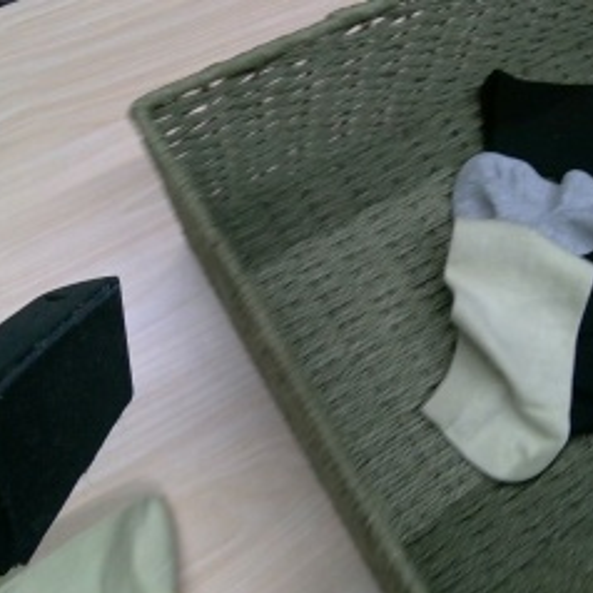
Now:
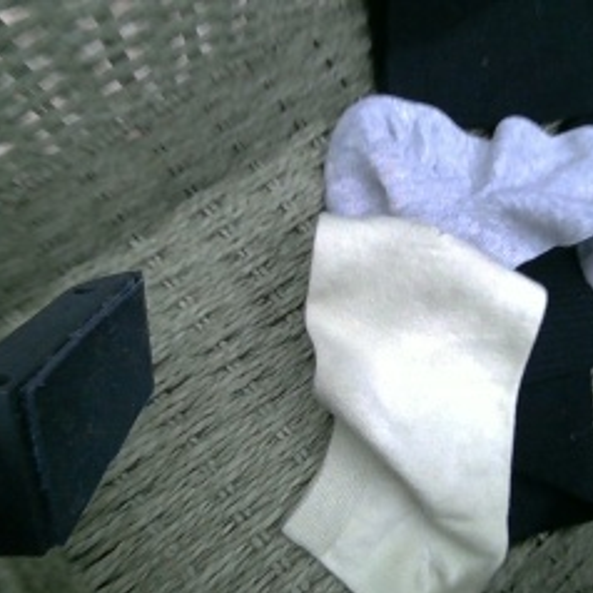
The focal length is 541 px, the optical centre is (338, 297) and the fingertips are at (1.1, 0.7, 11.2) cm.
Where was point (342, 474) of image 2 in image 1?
[462, 377]
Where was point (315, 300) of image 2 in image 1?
[451, 265]
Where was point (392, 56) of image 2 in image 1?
[496, 130]
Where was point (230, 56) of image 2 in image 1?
[396, 125]
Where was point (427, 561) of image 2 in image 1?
[514, 442]
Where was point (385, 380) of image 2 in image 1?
[495, 317]
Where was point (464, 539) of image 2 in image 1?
[540, 424]
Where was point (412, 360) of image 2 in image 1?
[510, 307]
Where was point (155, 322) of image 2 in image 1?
[344, 279]
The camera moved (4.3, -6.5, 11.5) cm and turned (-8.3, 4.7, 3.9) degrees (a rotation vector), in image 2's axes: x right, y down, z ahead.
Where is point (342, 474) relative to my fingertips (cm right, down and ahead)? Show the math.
Match in image 1: (462, 377)
Lens distortion: small
Without the rotation = (462, 377) rotated by (8.3, -4.7, -3.9) degrees = (417, 291)
Disparity in y = 291 - 474 = -183 px
Pixels from centre = 291 - 297 = -6 px
Depth = (focal length * move down - pixels from centre * move ahead) / disparity = (541 * (-6.5) - (-6) * 11.5) / (-183) = (-3516.5 - (-69)) / (-183) = -3447.5 / (-183) = 18.8 cm
Right of the camera = (x - centre x) * depth / focal length = (342 - 338) * 18.8 / 541 = 0.1 cm
Down from the camera = (y - centre y) * depth / focal length = (474 - 297) * 18.8 / 541 = 6.2 cm
Offset = (right, down, depth) - fingertips = (0.1, 6.2, 18.8) - (1.1, 0.7, 11.2) = (-1.0, 5.5, 7.6) cm
Would closing now pinch that exact spot? no
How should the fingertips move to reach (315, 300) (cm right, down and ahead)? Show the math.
Match in image 1: (451, 265)
Lens distortion: small
Without the rotation = (451, 265) rotated by (8.3, -4.7, -3.9) degrees = (402, 180)
Disparity in y = 180 - 300 = -120 px
Pixels from centre = 180 - 297 = -117 px
Depth = (focal length * move down - pixels from centre * move ahead) / disparity = (541 * (-6.5) - (-117) * 11.5) / (-120) = (-3516.5 - (-1345.5)) / (-120) = -2171 / (-120) = 18.1 cm
Right of the camera = (x - centre x) * depth / focal length = (315 - 338) * 18.1 / 541 = -0.8 cm
Down from the camera = (y - centre y) * depth / focal length = (300 - 297) * 18.1 / 541 = 0.1 cm
Offset = (right, down, depth) - fingertips = (-0.8, 0.1, 18.1) - (1.1, 0.7, 11.2) = (-1.9, -0.6, 6.9) cm
Would closing now pinch that exact spot? no
